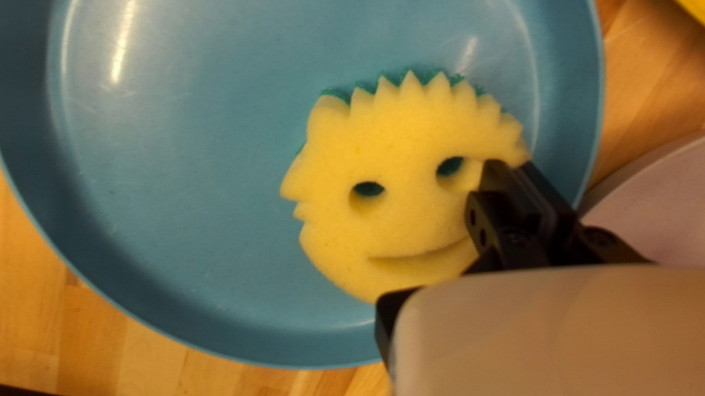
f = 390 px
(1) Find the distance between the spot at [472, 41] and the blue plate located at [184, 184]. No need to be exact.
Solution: 147mm
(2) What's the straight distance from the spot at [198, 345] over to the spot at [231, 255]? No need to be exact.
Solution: 49mm
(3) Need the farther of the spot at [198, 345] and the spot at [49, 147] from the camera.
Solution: The spot at [198, 345]
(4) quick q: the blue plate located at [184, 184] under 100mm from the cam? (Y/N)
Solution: N
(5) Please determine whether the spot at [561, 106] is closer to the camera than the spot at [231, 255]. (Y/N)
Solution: Y
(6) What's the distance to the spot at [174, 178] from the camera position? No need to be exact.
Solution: 187mm
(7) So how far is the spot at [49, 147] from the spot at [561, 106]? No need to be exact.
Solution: 227mm
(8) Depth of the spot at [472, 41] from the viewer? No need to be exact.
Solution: 168mm
